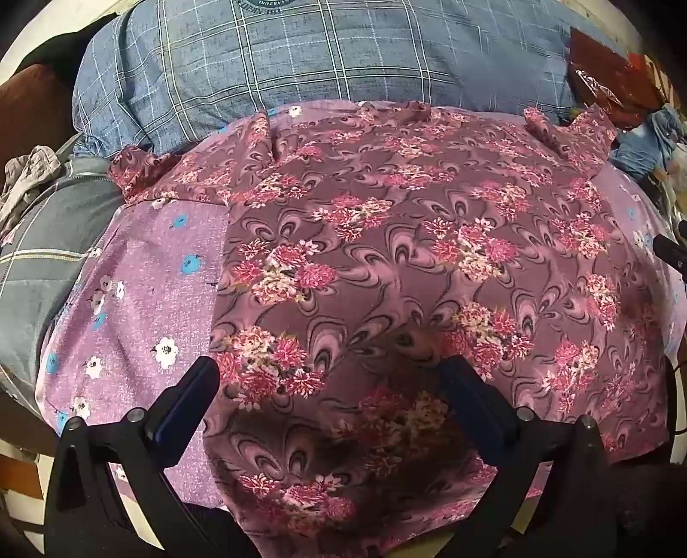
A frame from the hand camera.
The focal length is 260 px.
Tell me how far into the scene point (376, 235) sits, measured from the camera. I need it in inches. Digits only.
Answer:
7.6
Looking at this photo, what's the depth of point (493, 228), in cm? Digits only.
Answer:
18.8
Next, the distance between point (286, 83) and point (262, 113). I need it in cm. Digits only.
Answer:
14.5
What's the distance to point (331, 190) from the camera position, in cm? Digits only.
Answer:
22.6
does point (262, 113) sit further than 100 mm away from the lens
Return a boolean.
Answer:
True
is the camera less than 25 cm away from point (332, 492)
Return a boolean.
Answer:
True
